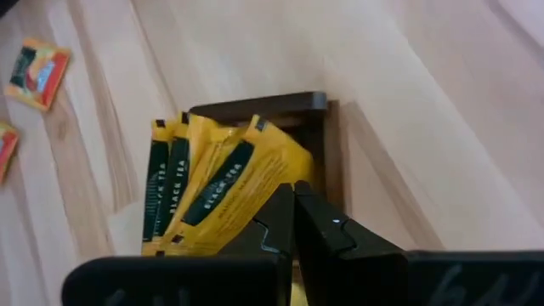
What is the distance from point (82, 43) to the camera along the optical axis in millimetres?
268

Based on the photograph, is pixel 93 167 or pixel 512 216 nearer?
pixel 512 216

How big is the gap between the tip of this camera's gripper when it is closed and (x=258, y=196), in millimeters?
19

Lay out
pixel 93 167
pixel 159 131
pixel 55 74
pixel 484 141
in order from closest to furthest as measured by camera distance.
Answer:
pixel 159 131 < pixel 484 141 < pixel 93 167 < pixel 55 74

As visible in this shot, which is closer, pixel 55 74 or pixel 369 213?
pixel 369 213

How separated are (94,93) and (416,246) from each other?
28.6cm

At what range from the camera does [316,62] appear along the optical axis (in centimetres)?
18.6

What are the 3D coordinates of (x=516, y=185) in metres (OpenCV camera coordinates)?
(0.128, 0.018, 0.142)

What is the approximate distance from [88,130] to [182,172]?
7.32 inches

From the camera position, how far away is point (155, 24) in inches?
9.44

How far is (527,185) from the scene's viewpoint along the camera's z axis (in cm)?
14.0

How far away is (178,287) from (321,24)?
192 millimetres

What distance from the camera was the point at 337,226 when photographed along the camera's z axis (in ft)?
0.230

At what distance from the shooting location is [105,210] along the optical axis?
233mm

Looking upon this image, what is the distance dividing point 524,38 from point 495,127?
5.1 cm

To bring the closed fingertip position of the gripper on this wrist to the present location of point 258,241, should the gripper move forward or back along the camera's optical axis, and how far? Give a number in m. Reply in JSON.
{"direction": "back", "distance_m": 0.046}

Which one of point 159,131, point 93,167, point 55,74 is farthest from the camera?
point 55,74

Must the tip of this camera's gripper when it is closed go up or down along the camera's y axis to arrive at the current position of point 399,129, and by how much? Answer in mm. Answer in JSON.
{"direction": "up", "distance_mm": 31}

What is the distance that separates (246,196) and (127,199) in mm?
154

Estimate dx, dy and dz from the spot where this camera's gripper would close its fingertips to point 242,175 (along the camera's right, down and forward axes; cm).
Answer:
(-2.2, -0.8, 0.8)

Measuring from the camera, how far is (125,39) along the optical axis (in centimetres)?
25.0

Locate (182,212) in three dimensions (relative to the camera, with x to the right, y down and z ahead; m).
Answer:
(-0.037, 0.026, 0.116)

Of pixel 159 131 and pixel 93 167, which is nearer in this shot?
pixel 159 131

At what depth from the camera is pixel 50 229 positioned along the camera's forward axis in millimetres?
253

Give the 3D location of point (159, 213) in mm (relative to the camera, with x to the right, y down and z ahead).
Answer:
(-48, 27, 119)

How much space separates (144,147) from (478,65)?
237 mm

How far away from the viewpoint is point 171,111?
222 millimetres
